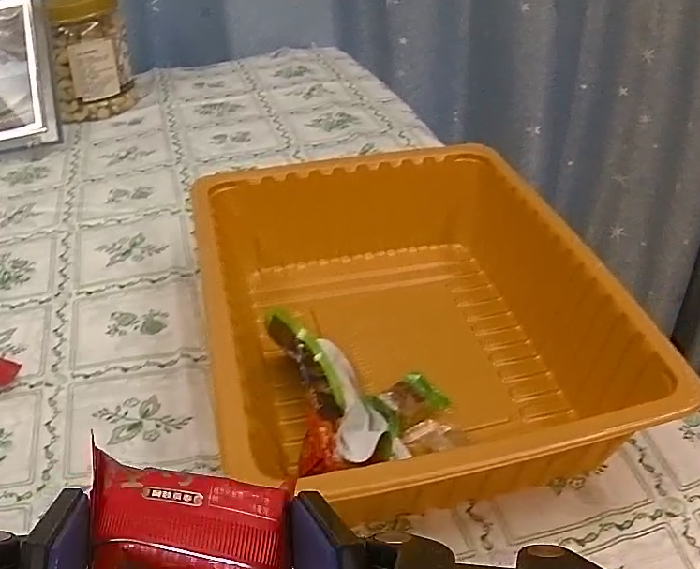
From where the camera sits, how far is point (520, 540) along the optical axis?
30.0 centimetres

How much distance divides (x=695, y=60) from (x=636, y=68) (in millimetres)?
118

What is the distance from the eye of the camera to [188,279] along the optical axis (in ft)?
1.526

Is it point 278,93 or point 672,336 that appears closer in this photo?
point 278,93

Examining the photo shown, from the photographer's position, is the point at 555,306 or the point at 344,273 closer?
the point at 555,306

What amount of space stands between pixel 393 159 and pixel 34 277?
0.267m

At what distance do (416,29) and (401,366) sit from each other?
29.82 inches

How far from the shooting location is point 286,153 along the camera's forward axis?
619 millimetres

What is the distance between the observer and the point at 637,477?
0.329 metres

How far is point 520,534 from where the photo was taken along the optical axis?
0.303 m

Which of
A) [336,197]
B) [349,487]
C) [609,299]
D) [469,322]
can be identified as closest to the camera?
[349,487]

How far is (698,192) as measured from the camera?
4.107 ft

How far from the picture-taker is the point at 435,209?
1.605ft

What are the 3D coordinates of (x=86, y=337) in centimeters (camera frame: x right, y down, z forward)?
(-16.3, 3.3, 41.3)

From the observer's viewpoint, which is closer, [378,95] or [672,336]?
[378,95]

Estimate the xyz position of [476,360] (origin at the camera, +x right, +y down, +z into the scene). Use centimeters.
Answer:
(7.4, 4.3, 40.3)

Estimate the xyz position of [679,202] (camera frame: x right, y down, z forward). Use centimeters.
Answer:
(65.9, -16.8, 127.3)

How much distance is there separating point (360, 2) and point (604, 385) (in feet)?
2.554

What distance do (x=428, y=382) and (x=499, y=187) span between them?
0.156 meters

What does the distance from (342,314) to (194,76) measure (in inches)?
19.76

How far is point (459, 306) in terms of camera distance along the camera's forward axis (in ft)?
1.456

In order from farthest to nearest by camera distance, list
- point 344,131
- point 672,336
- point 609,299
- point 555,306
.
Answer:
1. point 672,336
2. point 344,131
3. point 555,306
4. point 609,299

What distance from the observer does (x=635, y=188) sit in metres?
1.305
